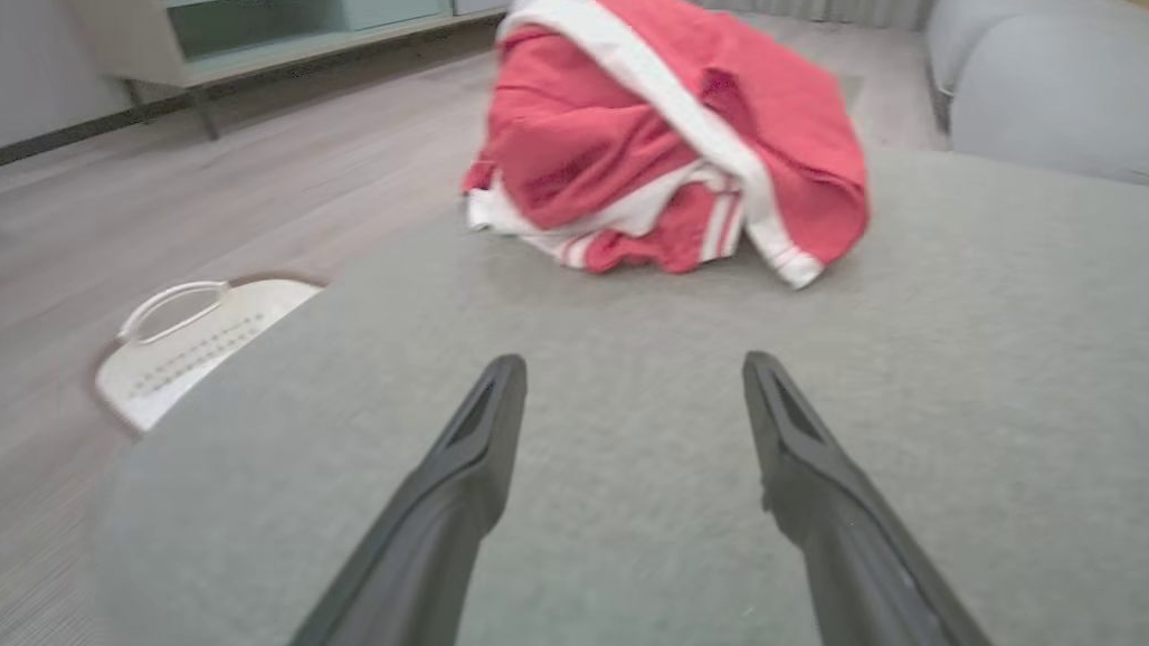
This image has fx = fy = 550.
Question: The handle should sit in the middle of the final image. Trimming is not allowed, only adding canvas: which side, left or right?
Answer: left

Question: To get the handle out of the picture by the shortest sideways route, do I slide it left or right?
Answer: left

